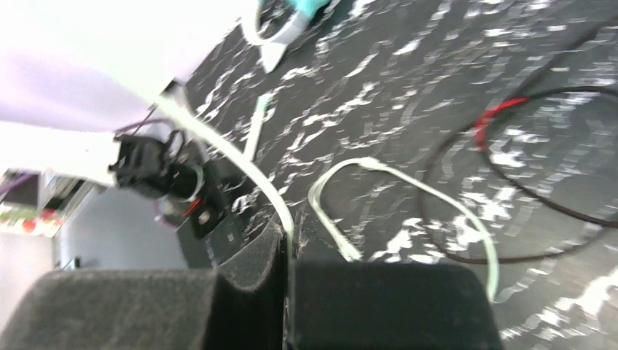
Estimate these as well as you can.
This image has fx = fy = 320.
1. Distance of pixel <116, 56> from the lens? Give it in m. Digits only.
0.635
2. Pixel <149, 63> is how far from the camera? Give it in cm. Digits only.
67.6
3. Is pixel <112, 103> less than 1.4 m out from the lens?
Yes
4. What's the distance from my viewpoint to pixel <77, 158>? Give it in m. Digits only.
0.424
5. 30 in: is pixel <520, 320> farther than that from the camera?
No
